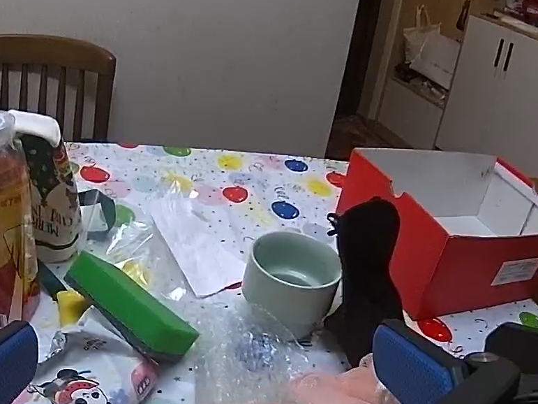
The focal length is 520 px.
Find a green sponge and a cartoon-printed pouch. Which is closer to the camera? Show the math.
Green sponge: pixel (132, 305), depth ≈ 38.8 cm
Cartoon-printed pouch: pixel (79, 388), depth ≈ 34.2 cm
Comparison: 34.2 < 38.8
Closer: cartoon-printed pouch
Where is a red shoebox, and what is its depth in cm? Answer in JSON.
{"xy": [462, 251], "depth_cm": 46.7}
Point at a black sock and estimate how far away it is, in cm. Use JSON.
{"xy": [368, 272], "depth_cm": 46.8}
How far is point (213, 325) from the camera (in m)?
0.462
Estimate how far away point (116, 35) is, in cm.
129.8
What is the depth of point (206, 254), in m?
0.555
